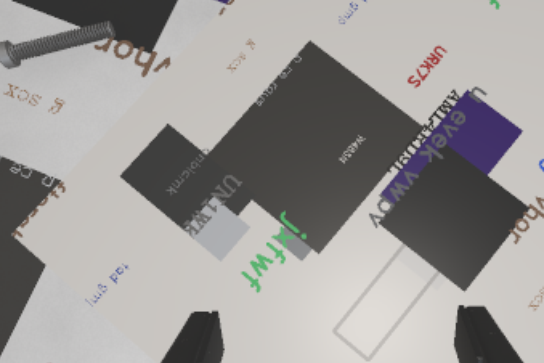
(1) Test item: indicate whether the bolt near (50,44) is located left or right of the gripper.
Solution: The bolt near (50,44)? left.
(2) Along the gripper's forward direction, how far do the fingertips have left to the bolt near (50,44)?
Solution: Approximately 8.4cm.
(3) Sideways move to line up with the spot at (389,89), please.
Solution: Roughly 2.0cm right.
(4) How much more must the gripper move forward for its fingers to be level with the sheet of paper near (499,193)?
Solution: Estimated 5.2cm.
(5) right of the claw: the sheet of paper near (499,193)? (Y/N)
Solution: Y
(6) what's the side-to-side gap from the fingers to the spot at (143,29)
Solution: My estimate is 7.3cm left.
